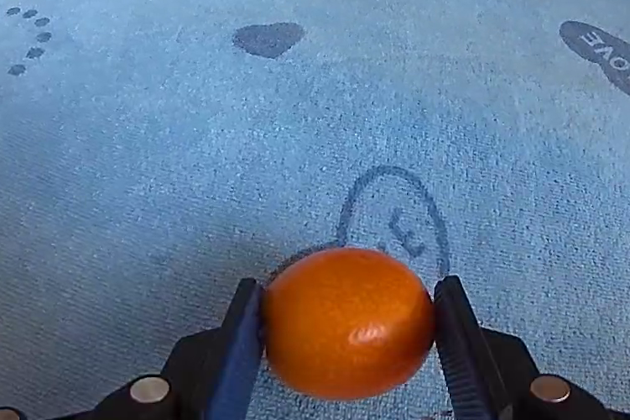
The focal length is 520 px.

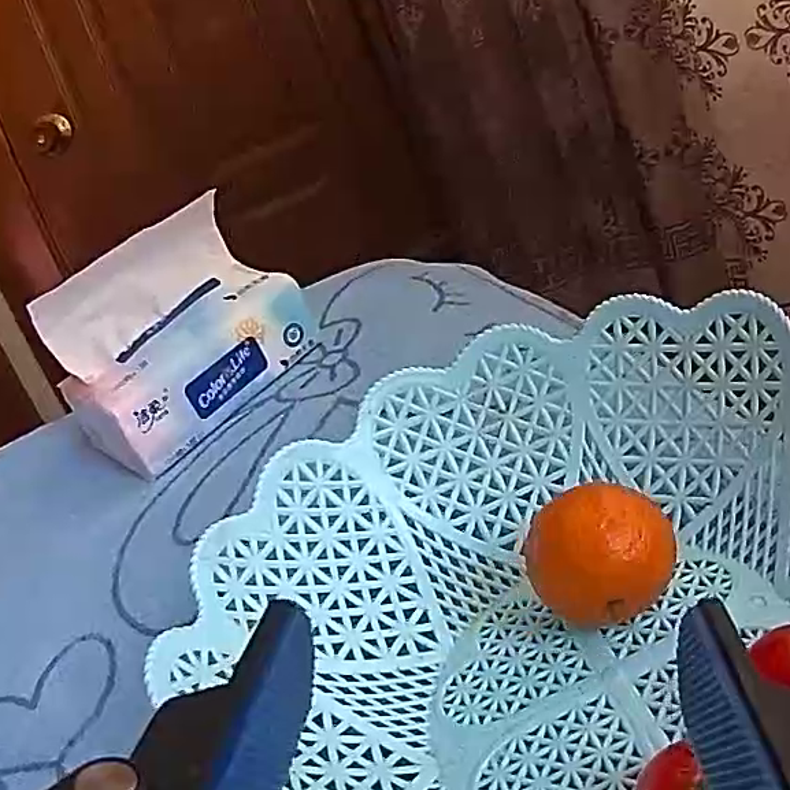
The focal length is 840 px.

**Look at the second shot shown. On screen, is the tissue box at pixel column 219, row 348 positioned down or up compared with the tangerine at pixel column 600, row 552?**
up

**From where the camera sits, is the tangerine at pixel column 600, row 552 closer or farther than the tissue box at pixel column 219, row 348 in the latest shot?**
closer

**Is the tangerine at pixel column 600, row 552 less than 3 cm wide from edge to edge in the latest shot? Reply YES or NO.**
NO

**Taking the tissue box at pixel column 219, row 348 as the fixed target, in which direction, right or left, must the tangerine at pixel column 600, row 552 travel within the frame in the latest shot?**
left

